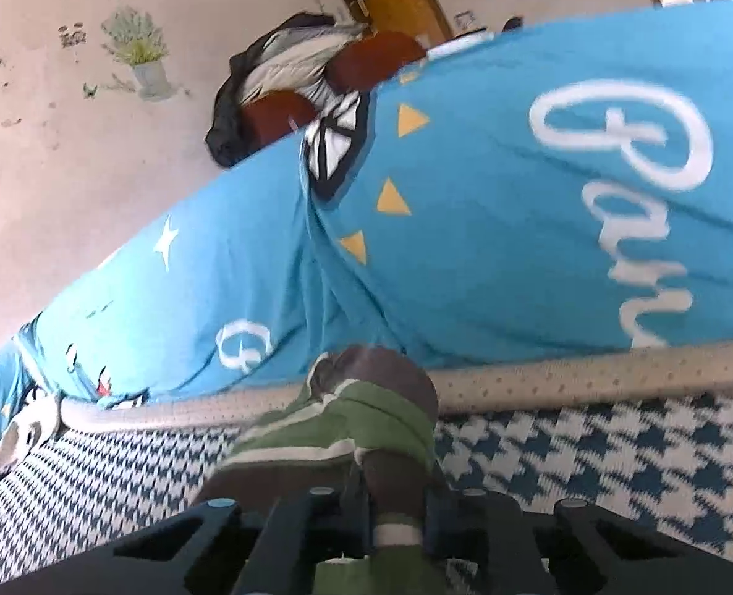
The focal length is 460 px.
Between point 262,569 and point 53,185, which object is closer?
point 262,569

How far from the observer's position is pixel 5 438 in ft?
1.87

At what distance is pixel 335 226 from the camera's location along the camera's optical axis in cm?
27.3

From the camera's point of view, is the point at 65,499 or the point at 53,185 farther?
the point at 53,185

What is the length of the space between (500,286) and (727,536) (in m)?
0.16

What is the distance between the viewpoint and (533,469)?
0.17 m

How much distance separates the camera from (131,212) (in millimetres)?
1367

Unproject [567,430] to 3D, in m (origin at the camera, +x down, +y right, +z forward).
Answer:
(0.056, 0.087, 0.181)

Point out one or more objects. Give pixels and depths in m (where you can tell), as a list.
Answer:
- striped shirt (363, 421)
- houndstooth cover (696, 477): 0.125 m

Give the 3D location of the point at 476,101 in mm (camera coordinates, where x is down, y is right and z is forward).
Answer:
(-102, 54, 217)

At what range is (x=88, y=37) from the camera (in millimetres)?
1257

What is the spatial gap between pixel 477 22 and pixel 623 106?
12.883 ft

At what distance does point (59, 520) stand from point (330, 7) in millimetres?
3100

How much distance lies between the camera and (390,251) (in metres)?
0.26

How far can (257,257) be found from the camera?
0.32m

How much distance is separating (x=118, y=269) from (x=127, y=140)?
1.20 m

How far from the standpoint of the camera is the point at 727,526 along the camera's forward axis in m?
0.10

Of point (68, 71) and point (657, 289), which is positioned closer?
point (657, 289)
